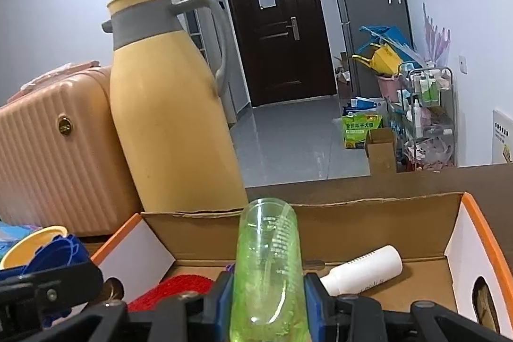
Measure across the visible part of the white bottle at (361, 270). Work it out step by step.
Actual size ≈ 2.8 cm
Edge pixels: (356, 258), (369, 289)
Size in pixels = √((369 − 356)² + (289 − 258)²) = 34 px
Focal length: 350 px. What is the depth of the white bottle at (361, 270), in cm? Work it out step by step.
Distance from the camera = focal length × actual size ÷ size in pixels = 350 × 2.8 ÷ 34 = 28.8 cm
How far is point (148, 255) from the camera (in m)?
0.35
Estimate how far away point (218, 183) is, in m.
0.43
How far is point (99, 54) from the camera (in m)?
2.46
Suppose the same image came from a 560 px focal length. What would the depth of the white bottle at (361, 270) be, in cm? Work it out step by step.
Distance from the camera = focal length × actual size ÷ size in pixels = 560 × 2.8 ÷ 34 = 46.1 cm
